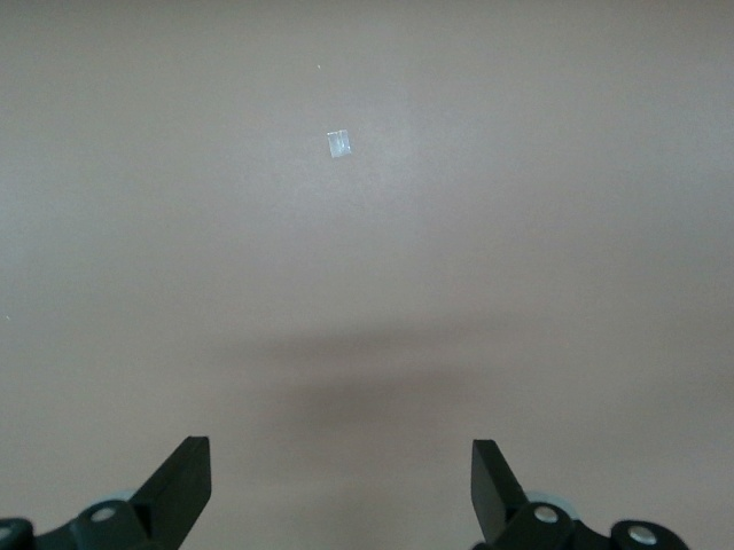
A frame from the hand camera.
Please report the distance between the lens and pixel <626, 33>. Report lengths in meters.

0.526

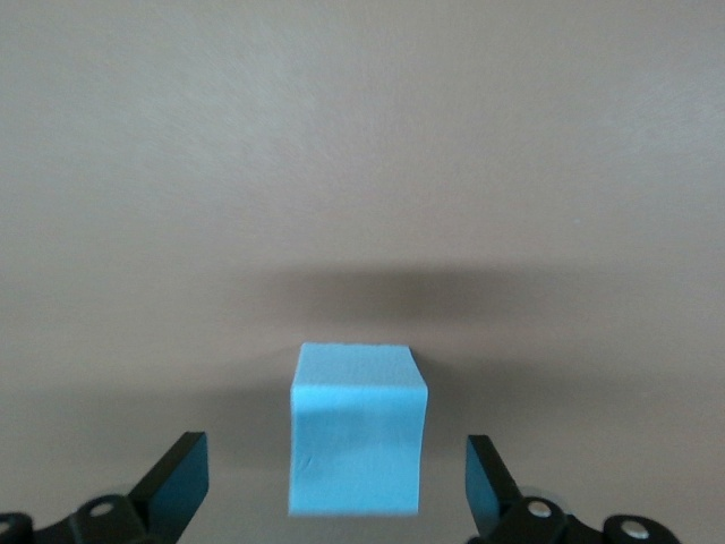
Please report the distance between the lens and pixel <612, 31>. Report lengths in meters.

0.219

